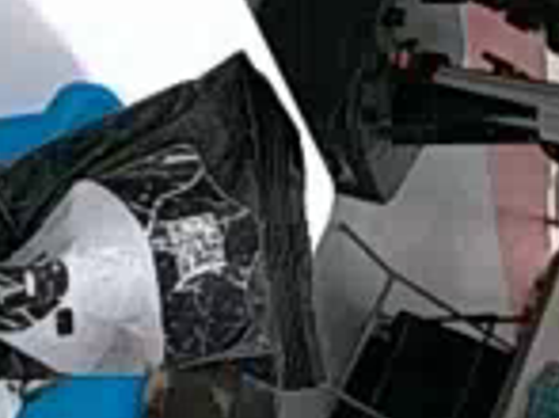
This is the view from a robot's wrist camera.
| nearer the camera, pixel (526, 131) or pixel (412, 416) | Pixel (526, 131). |
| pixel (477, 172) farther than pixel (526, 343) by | 1.73 m. |
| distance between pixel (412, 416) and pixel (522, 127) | 1.34 m. |
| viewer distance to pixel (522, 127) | 1.92 m. |
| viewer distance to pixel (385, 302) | 3.35 m. |
